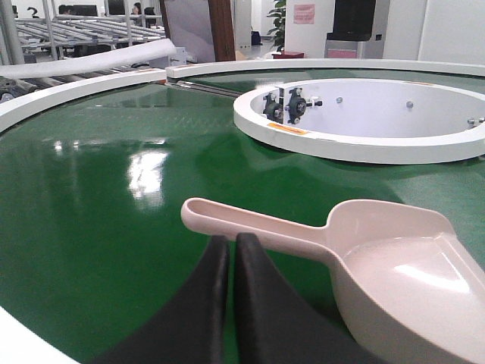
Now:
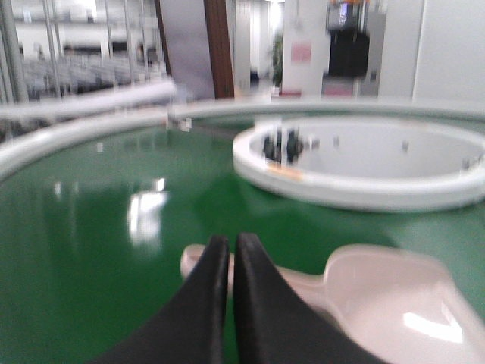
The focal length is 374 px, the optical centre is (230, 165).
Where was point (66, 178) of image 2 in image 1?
[65, 135]
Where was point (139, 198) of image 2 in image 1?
[139, 153]
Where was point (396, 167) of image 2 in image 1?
[399, 127]
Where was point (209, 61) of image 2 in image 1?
[209, 19]
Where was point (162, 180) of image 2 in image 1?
[163, 136]
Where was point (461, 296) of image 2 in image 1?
[463, 245]
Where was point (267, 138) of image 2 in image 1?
[269, 97]
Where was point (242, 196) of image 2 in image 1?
[243, 152]
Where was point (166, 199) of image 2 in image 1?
[167, 155]
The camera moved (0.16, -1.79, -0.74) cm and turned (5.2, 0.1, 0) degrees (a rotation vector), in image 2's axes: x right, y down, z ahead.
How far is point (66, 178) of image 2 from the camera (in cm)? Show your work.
Same point in image 1: (65, 135)
Lens distortion: small
Without the rotation = (65, 135) rotated by (-5.2, -0.1, 0) degrees = (65, 169)
Shift in y = 169 − 178 = -9 px, too small to triangulate
Depth ≈ 77.8 cm
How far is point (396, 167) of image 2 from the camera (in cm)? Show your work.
Same point in image 1: (399, 127)
Lens distortion: small
Without the rotation = (399, 127) rotated by (-5.2, -0.1, 0) degrees = (397, 161)
Shift in y = 161 − 167 = -6 px, too small to triangulate
Depth ≈ 109.0 cm
